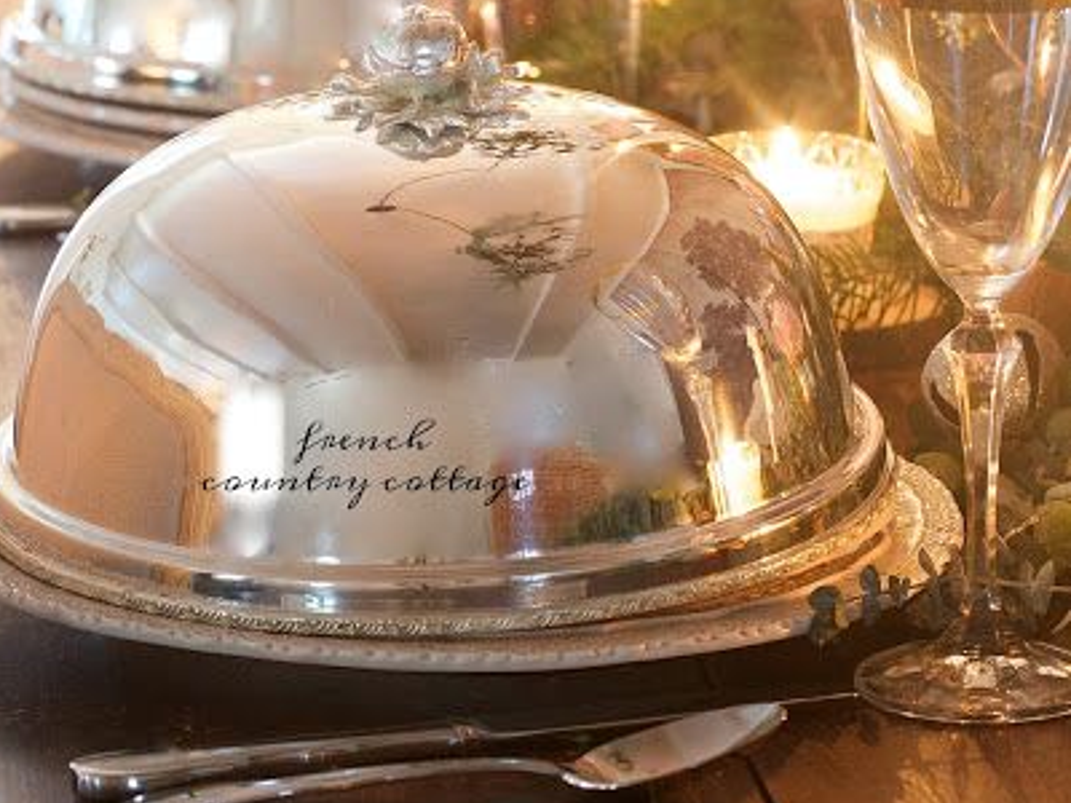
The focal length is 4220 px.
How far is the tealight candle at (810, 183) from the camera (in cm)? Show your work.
Edges: (713, 140), (882, 164)
True size ≈ 5.7 cm
Apparent size = √((882 − 713)² + (164 − 140)²) = 171 px
Distance = focal length × true size / apparent size = 4220 × 5.7 / 171 = 140.7 cm
